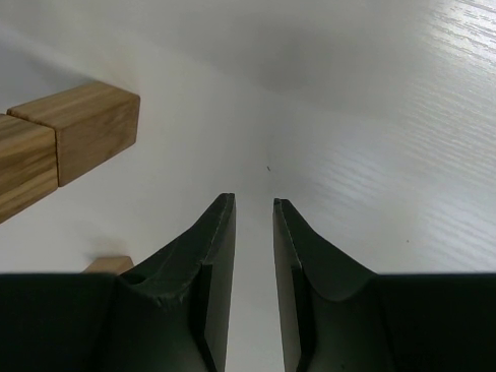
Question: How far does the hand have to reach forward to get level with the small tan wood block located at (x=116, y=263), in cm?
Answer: Looks like 3.3 cm.

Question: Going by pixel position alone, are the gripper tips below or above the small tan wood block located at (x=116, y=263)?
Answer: The gripper tips appear above the small tan wood block located at (x=116, y=263) in the shot.

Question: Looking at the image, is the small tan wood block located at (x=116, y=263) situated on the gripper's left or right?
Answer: Should be left.

